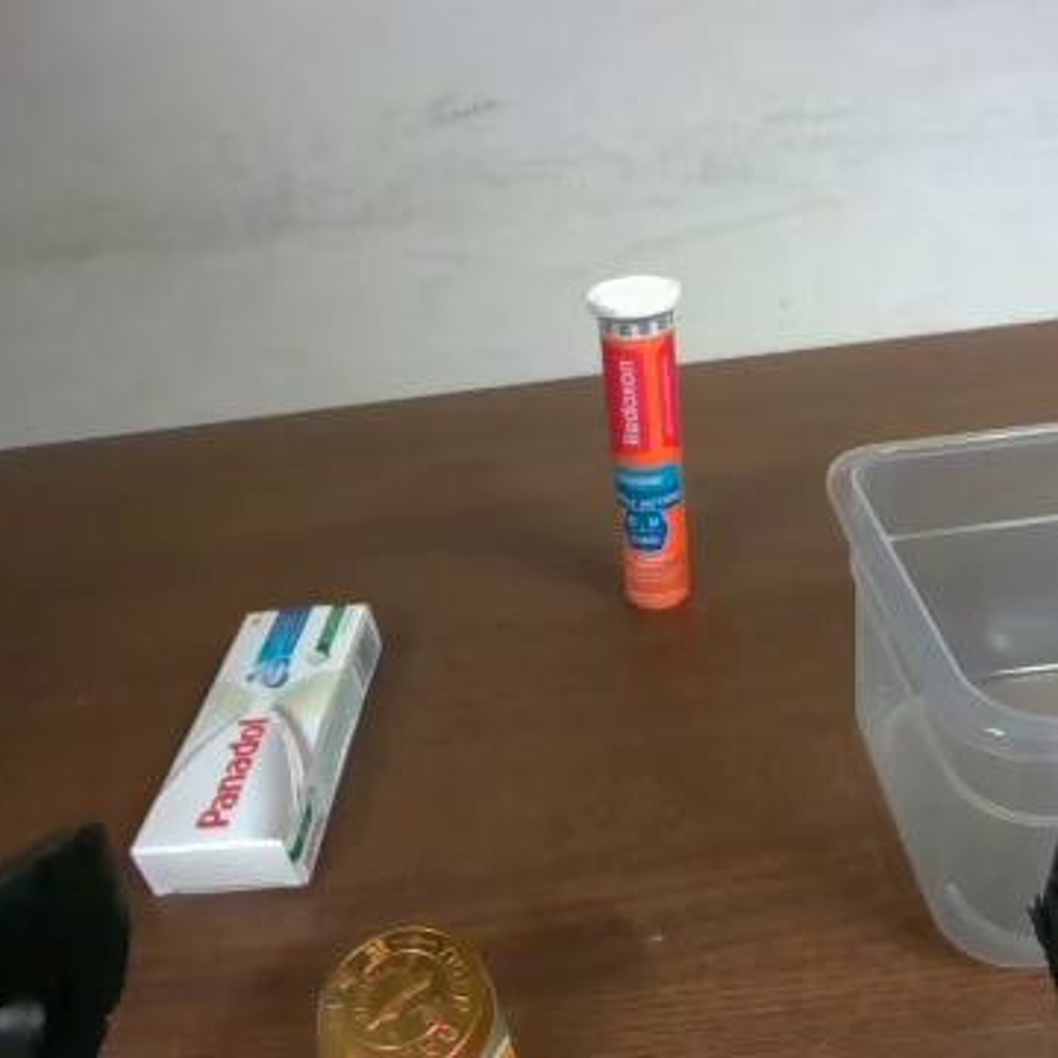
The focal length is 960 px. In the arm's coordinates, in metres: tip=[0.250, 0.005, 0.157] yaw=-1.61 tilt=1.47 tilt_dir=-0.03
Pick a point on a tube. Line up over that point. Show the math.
Tube: pixel (642, 442)
Going straight down, the gripper lands: below the image
Error right in the image ≈ 0.011 m
Error up in the image ≈ 0.263 m
Image right, in the arm's axes = (cos(yaw), sin(yaw)) = (cos(-1.61), sin(-1.61)) = (-0.039, -0.999)
Image up, in the arm's axes = (-sin(yaw), cos(yaw)) = (0.999, -0.039)
Move = error right × image right + error up × image up = 0.011 × (-0.039, -0.999) + 0.263 × (0.999, -0.039) = (0.262, -0.021) m
Target = tip + move = (0.250, 0.005) + (0.262, -0.021) = (0.512, -0.016) m
Length of the move = √(0.262² + (-0.021)²) = 0.263 m
Lined up before moving (within 0.02 m)? 0.263 ≥ 0.02, so no
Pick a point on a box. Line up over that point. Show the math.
Box: pixel (260, 747)
Going straight down, the gripper lands: below the image
Error right in the image ≈ -0.126 m
Error up in the image ≈ 0.171 m
Image right, in the arm's axes = (cos(yaw), sin(yaw)) = (cos(-1.61), sin(-1.61)) = (-0.039, -0.999)
Image up, in the arm's axes = (-sin(yaw), cos(yaw)) = (0.999, -0.039)
Move = error right × image right + error up × image up = -0.126 × (-0.039, -0.999) + 0.171 × (0.999, -0.039) = (0.176, 0.119) m
Target = tip + move = (0.250, 0.005) + (0.176, 0.119) = (0.426, 0.124) m
Length of the move = √(0.176² + 0.119²) = 0.212 m
Lined up before moving (within 0.02 m)? 0.212 ≥ 0.02, so no
